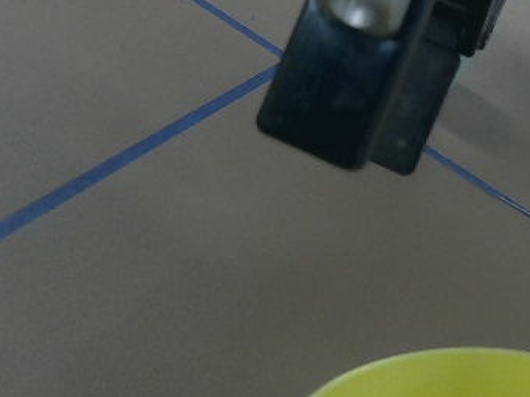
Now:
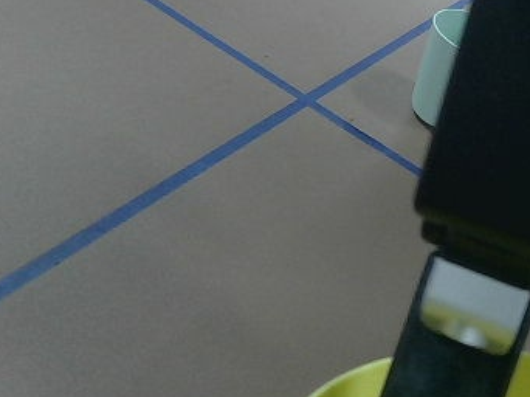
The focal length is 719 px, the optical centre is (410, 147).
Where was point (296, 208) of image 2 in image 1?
[281, 163]
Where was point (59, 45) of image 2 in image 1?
[48, 3]
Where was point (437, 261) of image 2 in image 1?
moved
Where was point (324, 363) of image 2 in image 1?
[308, 306]
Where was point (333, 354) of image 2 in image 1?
[317, 297]
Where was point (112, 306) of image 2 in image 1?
[105, 249]
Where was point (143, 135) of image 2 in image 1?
[132, 91]
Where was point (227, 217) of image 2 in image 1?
[214, 170]
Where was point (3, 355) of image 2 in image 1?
[2, 292]
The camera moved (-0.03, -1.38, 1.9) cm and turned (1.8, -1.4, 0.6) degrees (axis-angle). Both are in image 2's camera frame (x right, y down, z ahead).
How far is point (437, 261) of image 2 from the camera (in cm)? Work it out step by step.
In image 1: it moved, so can't triangulate
Estimated depth ≈ 13.9 cm
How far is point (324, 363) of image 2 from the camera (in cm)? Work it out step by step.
In image 1: (308, 306)
Lens distortion: small
Without the rotation = (308, 306) rotated by (-1.8, 1.4, -0.6) degrees = (327, 330)
Parallax in y = 330 − 363 = -33 px
Pixels from centre = 330 − 147 = 183 px
Depth = (focal length × move down − pixels from centre × move ahead) ÷ parallax = (719 × (-1.38) − 183 × 1.9) ÷ (-33) = (-992.22 − 347.7) ÷ (-33) = -1339.92 ÷ (-33) = 40.6 cm
